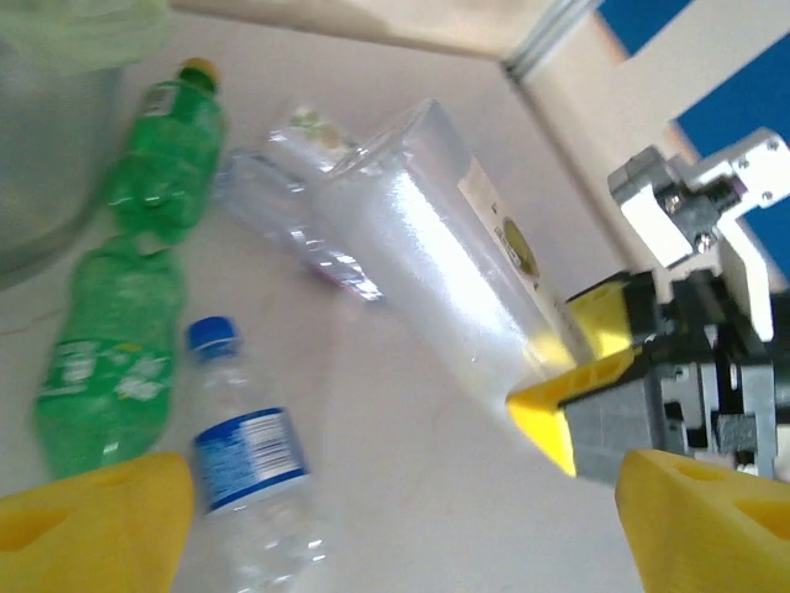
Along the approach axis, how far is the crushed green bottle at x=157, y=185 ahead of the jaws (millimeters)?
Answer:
Still 235 millimeters.
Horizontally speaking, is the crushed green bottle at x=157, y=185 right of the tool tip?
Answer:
no
